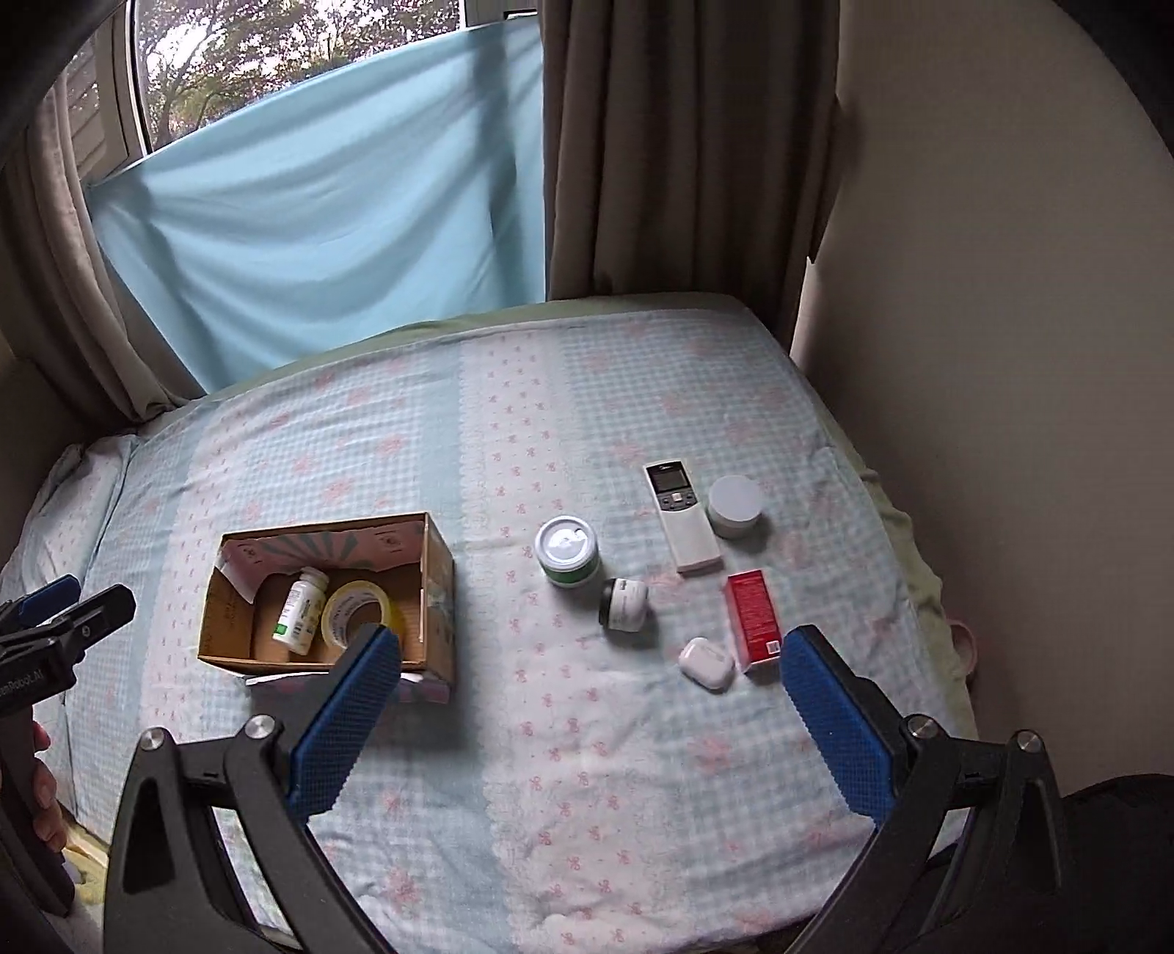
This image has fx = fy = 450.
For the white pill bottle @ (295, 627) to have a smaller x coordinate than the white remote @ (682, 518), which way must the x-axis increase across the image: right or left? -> right
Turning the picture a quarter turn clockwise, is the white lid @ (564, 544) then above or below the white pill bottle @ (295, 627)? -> below
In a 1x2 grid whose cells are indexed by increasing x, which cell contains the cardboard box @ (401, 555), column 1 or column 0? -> column 0
